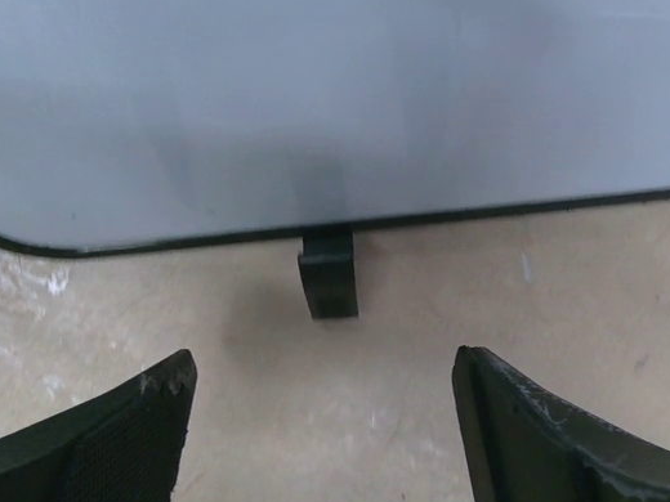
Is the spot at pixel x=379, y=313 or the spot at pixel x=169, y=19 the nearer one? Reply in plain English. The spot at pixel x=169, y=19 is closest.
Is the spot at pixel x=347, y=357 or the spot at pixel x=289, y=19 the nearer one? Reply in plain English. The spot at pixel x=289, y=19 is closest.
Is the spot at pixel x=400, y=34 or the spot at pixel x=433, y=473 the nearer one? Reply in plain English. The spot at pixel x=400, y=34 is closest.
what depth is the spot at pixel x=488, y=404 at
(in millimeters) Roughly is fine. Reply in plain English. The camera is 125 mm from the spot at pixel x=488, y=404.
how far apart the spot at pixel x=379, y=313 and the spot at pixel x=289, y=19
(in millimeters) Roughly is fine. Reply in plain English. I get 105 mm.
